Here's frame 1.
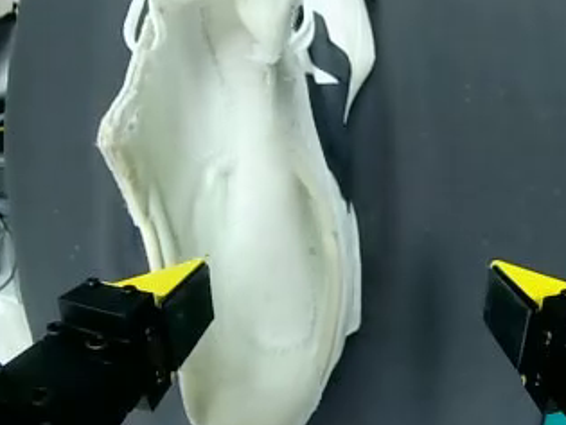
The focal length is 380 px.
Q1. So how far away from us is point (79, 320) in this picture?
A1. ~77 mm

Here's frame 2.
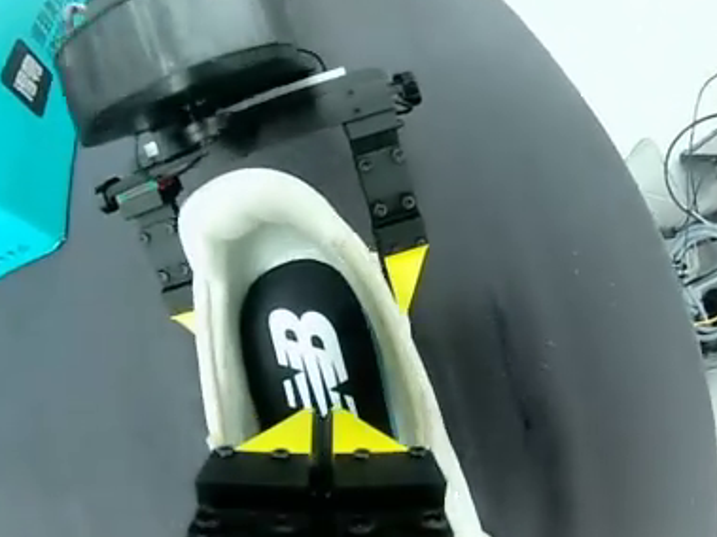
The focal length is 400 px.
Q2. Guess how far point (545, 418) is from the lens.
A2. ~188 mm

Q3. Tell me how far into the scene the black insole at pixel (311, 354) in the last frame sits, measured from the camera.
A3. ~167 mm

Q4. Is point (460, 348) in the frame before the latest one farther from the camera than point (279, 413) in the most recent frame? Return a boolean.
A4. True

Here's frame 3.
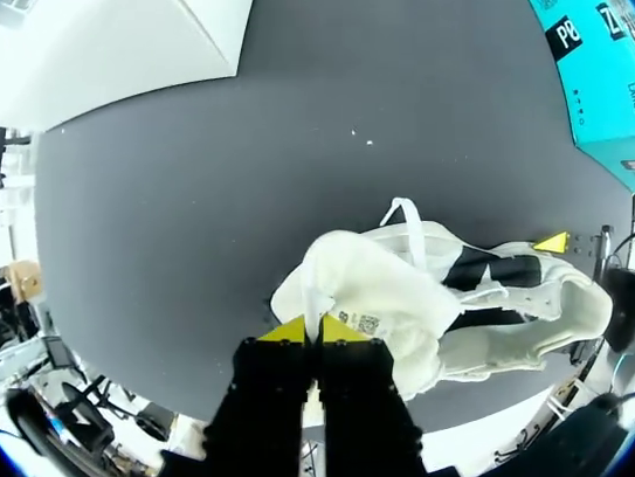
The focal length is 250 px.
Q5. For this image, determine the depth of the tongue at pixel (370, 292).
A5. ~126 mm

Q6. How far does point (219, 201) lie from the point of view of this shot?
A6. ~187 mm

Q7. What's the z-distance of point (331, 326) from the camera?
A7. ~98 mm

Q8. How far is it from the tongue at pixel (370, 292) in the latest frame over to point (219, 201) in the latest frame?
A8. ~137 mm

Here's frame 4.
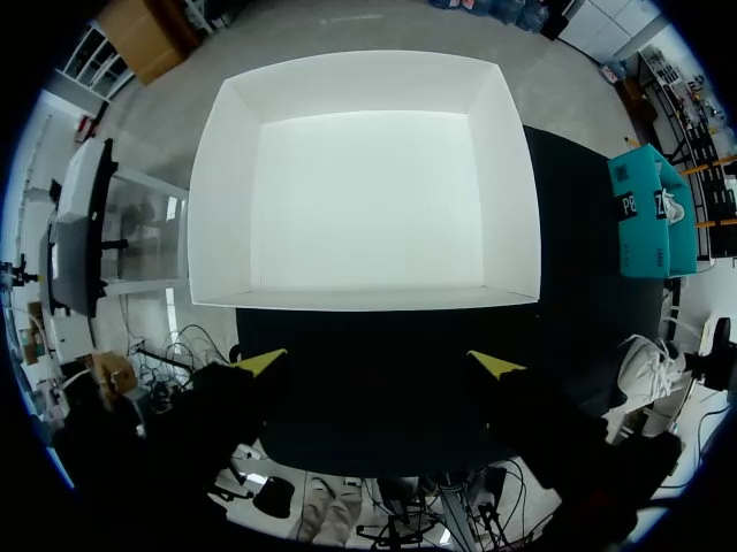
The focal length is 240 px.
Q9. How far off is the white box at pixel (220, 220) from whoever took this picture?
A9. ~273 mm

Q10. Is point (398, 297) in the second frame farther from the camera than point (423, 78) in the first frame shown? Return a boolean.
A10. False

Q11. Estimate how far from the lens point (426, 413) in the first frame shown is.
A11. ~223 mm

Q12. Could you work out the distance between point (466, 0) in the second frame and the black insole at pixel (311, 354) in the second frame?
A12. ~327 mm

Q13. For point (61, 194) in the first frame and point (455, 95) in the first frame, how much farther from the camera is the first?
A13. ~50 mm

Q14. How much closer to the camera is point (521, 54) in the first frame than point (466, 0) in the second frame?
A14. 108 mm

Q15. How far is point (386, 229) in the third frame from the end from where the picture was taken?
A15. ~164 mm

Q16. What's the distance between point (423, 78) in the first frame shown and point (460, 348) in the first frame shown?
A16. ~171 mm

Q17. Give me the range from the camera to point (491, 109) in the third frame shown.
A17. ~168 mm

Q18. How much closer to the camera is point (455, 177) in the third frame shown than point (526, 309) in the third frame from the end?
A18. 27 mm

